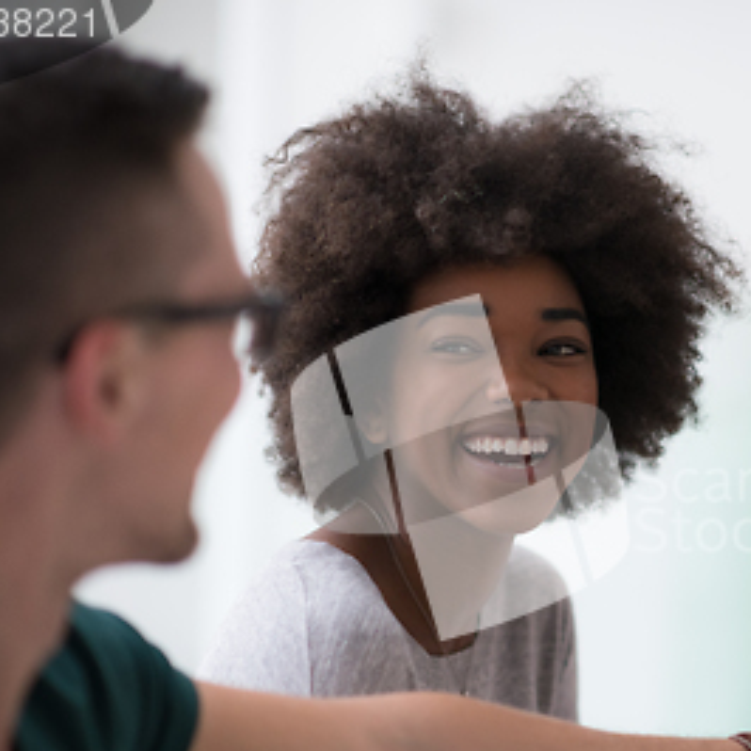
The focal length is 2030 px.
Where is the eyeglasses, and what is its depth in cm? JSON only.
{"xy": [184, 314], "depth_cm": 103.3}
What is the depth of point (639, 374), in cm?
181.5
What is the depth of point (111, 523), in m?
1.04
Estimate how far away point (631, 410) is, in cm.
183.7
